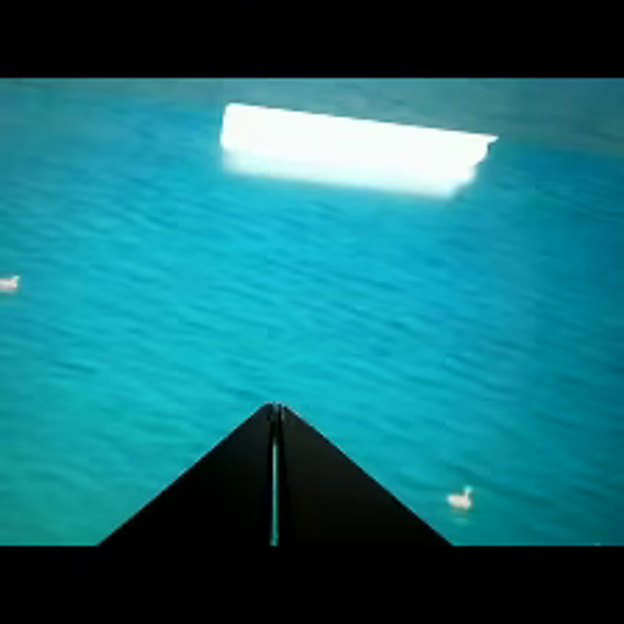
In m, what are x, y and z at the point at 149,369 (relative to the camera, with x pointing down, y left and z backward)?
(0.013, 0.069, -0.364)

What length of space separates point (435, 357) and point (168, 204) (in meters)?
0.179

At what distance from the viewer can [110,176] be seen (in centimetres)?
37.4

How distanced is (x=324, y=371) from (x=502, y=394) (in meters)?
0.102

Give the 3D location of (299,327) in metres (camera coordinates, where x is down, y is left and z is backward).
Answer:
(-0.011, -0.017, -0.367)

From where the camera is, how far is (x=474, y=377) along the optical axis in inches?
14.33

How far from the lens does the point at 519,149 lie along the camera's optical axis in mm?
379

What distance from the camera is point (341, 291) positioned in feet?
1.208

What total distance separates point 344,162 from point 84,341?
184 mm

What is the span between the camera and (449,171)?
14.87 inches

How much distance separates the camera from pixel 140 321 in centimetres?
36.8

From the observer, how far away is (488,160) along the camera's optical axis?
0.379m

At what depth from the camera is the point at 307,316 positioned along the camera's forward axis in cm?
36.8

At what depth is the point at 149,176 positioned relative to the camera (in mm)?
374

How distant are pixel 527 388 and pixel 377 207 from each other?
135mm

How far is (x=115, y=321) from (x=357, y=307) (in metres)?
0.140

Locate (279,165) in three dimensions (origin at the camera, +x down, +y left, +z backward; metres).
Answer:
(-0.106, -0.006, -0.377)

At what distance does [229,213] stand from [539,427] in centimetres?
21.5
